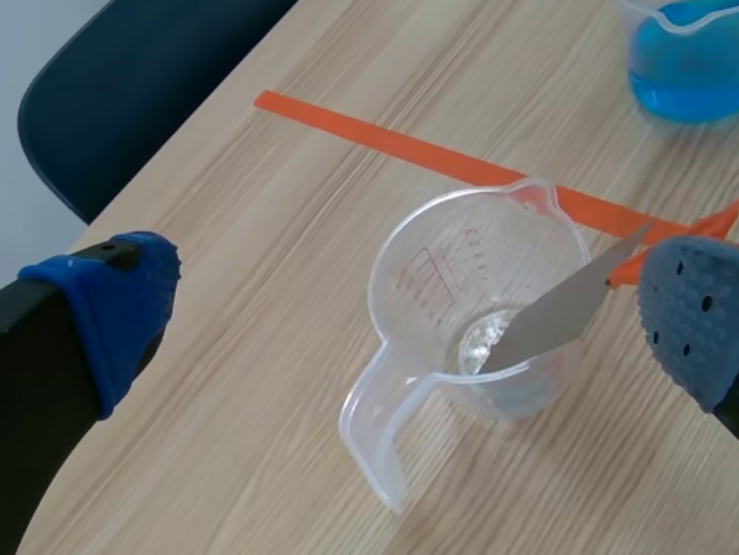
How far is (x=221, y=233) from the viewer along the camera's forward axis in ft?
1.48

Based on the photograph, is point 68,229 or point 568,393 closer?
point 568,393

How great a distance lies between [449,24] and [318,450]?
0.36m

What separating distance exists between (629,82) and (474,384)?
0.24m

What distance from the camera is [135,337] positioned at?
0.328 ft

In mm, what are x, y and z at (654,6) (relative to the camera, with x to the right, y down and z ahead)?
(175, -166, 351)

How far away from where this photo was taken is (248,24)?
2.035 feet

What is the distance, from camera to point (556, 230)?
0.25 metres

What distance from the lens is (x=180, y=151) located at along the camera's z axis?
530 mm

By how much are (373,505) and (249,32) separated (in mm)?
524

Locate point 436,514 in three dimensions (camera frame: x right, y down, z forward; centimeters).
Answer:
(3.3, 11.6, 28.4)

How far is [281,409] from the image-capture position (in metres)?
0.35

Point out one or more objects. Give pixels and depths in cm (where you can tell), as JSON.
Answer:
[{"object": "beaker", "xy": [469, 289]}, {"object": "plate", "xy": [558, 311], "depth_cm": 21.4}]

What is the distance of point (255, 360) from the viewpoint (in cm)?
37.3

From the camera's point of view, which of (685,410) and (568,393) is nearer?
(685,410)

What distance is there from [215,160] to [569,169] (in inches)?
11.77

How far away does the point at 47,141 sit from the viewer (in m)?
0.55
